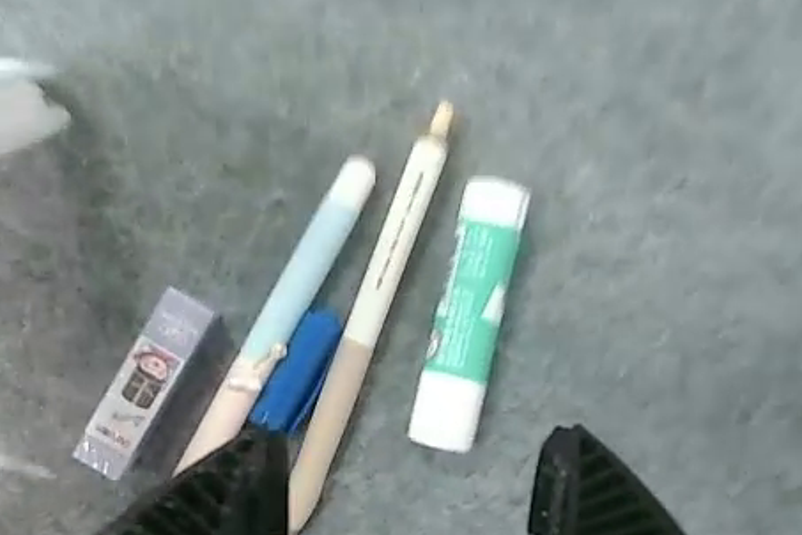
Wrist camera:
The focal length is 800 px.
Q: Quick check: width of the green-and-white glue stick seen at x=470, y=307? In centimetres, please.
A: Something like 1.9 centimetres.
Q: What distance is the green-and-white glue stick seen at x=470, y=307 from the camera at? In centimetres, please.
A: Close to 23.3 centimetres.
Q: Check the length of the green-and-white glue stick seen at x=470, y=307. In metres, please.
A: That's around 0.080 metres.
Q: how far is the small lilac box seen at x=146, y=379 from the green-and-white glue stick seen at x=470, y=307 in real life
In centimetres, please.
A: I'd say 9.7 centimetres.
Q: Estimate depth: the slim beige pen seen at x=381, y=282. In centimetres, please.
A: I'd say 24.0 centimetres.
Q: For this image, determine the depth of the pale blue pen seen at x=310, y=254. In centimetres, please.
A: It's roughly 24.0 centimetres from the lens.
